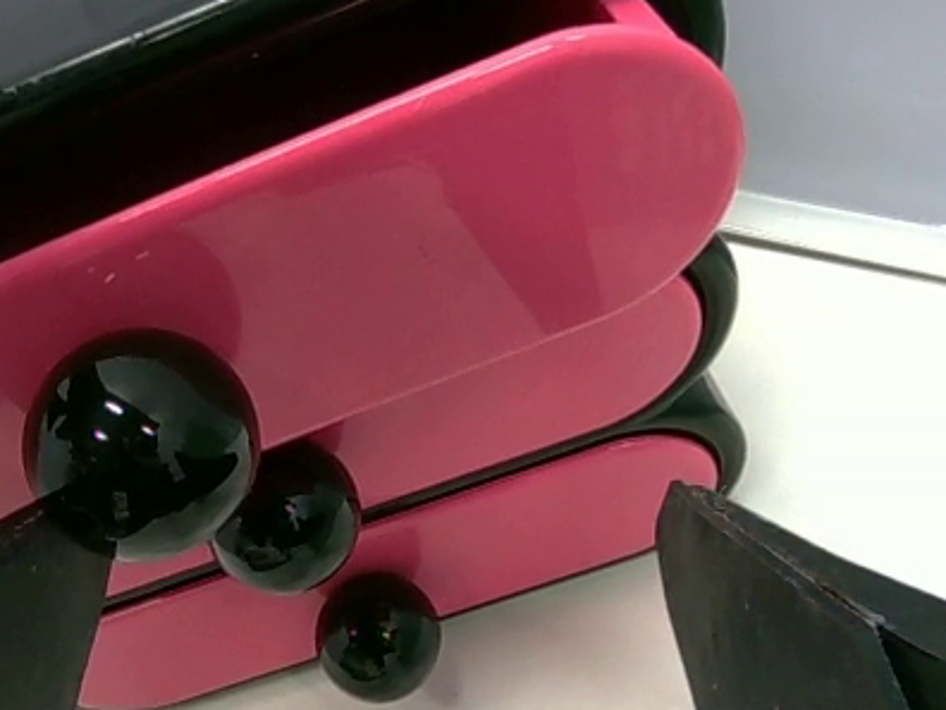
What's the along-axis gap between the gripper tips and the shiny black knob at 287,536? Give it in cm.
1.1 cm

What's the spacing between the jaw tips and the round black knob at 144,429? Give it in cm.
4.4 cm

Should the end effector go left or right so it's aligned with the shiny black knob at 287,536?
left

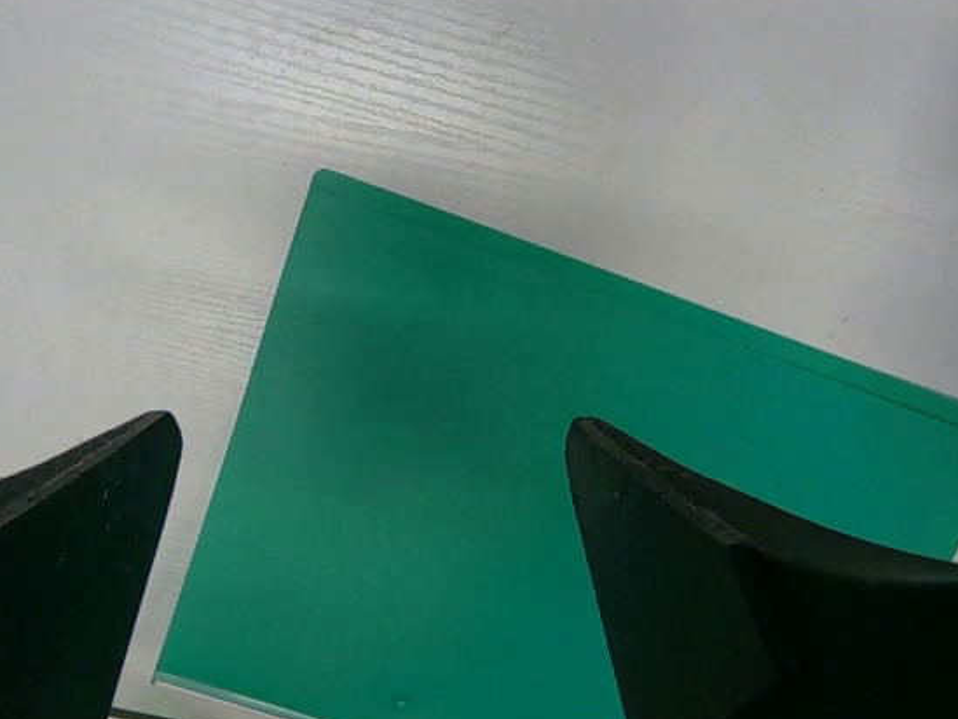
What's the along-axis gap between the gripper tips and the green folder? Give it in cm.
3.1 cm

